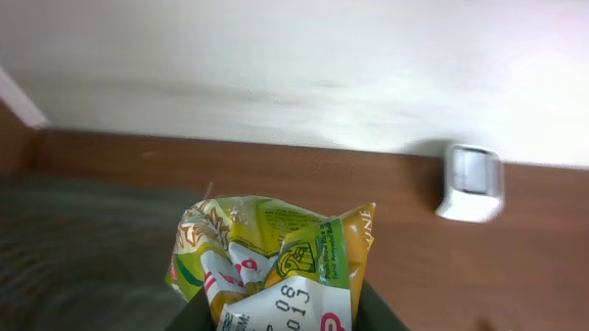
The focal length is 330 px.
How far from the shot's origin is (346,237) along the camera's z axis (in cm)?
7.7

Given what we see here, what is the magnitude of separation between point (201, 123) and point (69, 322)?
36.8cm

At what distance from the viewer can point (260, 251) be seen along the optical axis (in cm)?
8.2

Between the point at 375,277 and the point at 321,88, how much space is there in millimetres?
325

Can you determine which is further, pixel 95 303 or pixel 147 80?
pixel 147 80

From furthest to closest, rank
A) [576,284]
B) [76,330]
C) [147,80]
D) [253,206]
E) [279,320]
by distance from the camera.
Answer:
[576,284] > [147,80] > [76,330] > [253,206] > [279,320]

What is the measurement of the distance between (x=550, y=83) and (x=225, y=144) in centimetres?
55.2

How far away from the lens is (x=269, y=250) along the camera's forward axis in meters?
0.082

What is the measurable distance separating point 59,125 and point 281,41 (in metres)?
0.479

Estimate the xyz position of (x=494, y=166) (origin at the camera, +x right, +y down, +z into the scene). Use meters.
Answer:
(0.360, 0.001, 0.601)

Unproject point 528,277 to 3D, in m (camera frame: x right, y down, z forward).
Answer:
(0.414, 0.198, 0.588)

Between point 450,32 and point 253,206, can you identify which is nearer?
point 253,206

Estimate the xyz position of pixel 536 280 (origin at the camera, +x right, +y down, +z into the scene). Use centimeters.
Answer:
(42.7, 20.3, 58.6)

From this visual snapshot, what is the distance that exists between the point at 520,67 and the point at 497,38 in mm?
76

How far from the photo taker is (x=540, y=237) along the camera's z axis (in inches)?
24.91

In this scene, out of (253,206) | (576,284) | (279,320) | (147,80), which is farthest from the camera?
(576,284)

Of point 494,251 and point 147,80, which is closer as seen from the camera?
point 147,80

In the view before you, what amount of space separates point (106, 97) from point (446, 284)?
666 mm

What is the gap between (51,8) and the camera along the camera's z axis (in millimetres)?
429

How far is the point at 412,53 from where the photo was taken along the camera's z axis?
0.470 meters

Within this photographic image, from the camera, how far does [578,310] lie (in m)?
0.568

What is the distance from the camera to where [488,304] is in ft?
1.816

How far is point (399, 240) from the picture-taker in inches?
23.40
